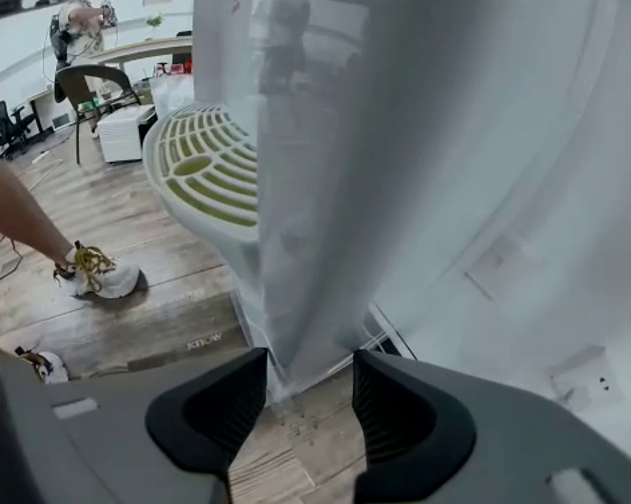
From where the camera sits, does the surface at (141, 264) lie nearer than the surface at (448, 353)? no
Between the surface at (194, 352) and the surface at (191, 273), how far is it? My estimate is 225mm.
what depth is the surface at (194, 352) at Close to 377mm.
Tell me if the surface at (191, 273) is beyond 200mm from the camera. yes
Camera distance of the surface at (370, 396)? It's roughly 76mm from the lens.
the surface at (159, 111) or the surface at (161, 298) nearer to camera Going with the surface at (161, 298).
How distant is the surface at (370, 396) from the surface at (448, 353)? The distance is about 320mm.
